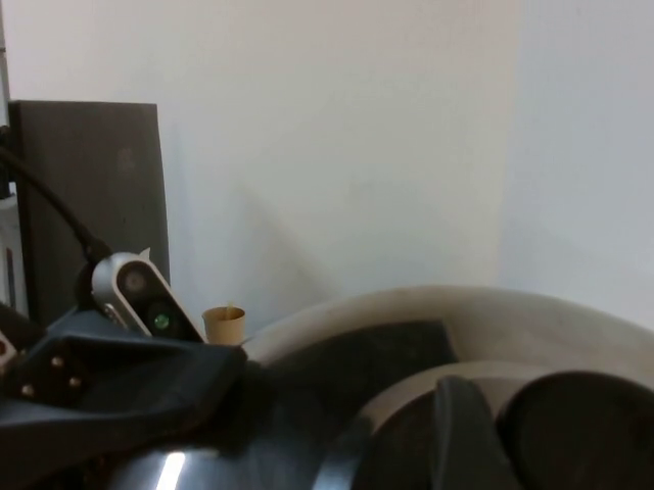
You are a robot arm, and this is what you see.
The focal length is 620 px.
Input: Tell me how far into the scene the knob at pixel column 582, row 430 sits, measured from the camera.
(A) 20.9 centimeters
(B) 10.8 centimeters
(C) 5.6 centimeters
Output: B
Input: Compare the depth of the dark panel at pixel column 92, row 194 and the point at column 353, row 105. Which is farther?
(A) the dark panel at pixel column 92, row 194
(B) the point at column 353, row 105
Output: B
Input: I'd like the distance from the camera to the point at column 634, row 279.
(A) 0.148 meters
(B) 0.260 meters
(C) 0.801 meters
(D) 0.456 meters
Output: C
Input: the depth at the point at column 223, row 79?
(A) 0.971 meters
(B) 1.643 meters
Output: A
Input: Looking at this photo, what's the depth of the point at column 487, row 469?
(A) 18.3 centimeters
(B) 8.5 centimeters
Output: B
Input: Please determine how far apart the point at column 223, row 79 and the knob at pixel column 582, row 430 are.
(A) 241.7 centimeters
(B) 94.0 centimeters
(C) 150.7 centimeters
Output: B
